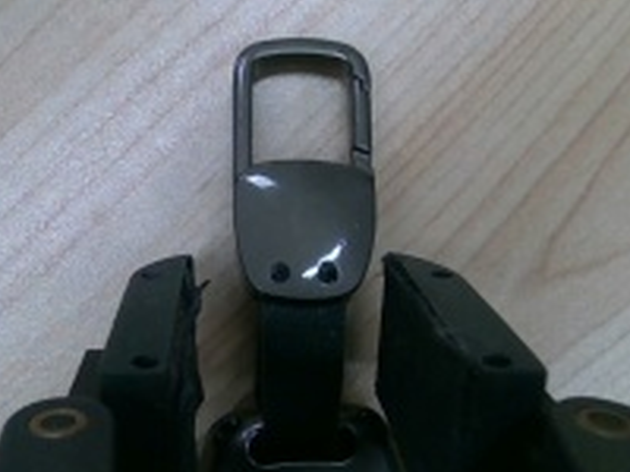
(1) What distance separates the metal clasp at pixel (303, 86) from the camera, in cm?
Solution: 11.6 centimeters.
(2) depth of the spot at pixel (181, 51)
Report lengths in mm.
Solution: 113 millimeters.
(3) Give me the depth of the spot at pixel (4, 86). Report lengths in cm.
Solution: 11.0 centimeters.
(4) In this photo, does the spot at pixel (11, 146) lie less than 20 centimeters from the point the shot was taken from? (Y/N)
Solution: Y.
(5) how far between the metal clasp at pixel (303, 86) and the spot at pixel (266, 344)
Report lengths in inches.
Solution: 1.9 inches.
